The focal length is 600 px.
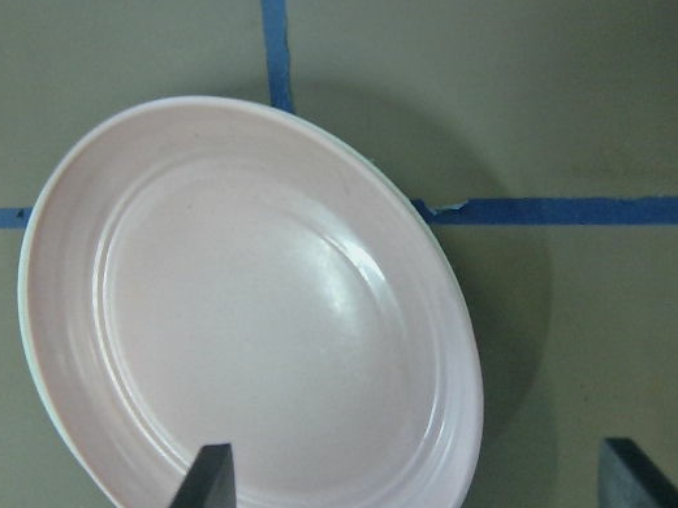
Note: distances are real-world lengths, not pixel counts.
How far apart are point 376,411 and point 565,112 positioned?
15.1 cm

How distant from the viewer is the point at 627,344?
0.780 ft

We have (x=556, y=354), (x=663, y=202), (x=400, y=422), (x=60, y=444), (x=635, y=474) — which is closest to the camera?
(x=635, y=474)

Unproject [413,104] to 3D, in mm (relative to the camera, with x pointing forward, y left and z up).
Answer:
(242, -30, 61)

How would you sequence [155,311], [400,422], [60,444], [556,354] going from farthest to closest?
[60,444] → [155,311] → [400,422] → [556,354]

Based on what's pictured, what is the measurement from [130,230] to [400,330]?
13.1 cm

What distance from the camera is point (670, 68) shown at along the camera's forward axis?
0.690ft

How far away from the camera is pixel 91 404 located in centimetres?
29.7

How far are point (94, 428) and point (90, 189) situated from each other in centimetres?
11.6

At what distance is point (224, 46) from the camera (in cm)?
26.2

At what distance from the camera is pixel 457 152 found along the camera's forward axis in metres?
0.241

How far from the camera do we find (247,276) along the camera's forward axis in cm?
27.9

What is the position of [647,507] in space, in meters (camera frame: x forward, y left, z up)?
(0.119, -0.062, -0.051)

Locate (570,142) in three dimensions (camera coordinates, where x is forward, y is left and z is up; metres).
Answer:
(0.227, -0.089, 0.043)

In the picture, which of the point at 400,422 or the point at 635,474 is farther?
the point at 400,422

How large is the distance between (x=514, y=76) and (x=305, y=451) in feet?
0.632

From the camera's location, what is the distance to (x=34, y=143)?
307mm

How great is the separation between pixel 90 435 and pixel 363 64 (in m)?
0.214

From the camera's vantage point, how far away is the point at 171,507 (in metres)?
0.120

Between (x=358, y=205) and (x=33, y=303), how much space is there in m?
0.156

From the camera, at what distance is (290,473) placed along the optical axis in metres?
0.294

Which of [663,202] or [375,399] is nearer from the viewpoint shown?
[663,202]

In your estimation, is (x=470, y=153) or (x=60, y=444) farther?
(x=60, y=444)
